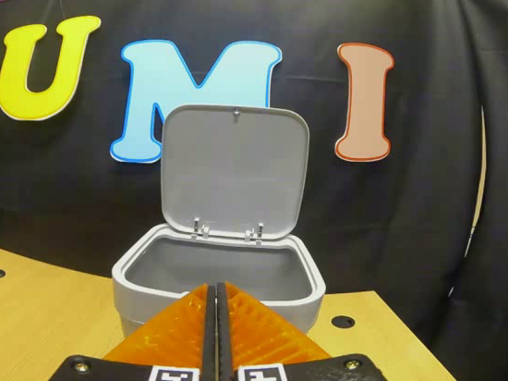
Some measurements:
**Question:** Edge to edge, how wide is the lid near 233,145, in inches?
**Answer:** Close to 7.4 in.

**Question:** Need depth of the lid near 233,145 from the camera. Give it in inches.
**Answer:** 14.4 in, roughly.

